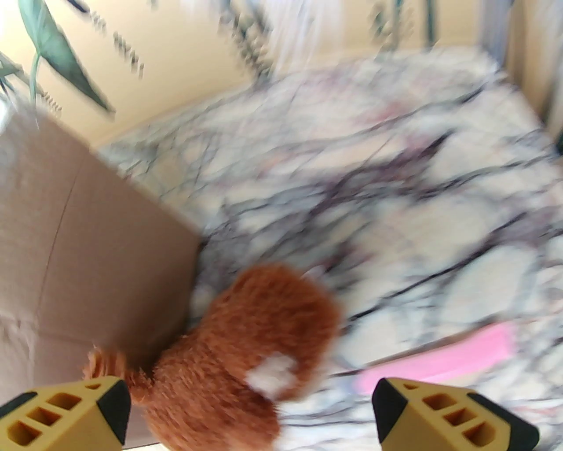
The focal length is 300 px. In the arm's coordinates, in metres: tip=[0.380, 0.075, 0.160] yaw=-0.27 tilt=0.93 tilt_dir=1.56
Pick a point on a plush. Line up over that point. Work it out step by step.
Plush: at (246, 348)
Going straight down, the gripper lands at: (302, 363)
Error right in the image ≈ -0.032 m
Error up in the image ≈ 0.010 m
Image right, in the arm's axes = (cos(yaw), sin(yaw)) = (cos(-0.27), sin(-0.27)) = (0.964, -0.267)
Image up, in the arm's axes = (-sin(yaw), cos(yaw)) = (0.267, 0.964)
Move = error right * image right + error up * image up = -0.032 * (0.964, -0.267) + 0.010 * (0.267, 0.964) = (-0.028, 0.018) m
Goal = tip + move = (0.380, 0.075) + (-0.028, 0.018) = (0.352, 0.093) m
Distance to move = sqrt((-0.028)^2 + 0.018^2) = 0.033 m
Already lined up (within 0.02 m)? 0.033 >= 0.02, so no
